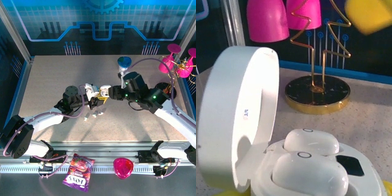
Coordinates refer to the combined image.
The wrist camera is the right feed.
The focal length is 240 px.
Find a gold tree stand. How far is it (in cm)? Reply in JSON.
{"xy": [317, 92], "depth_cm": 55.5}
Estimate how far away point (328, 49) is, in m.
0.703
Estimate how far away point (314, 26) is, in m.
0.546
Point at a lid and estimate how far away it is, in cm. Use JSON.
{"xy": [235, 120], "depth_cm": 5.0}
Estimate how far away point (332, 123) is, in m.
0.489
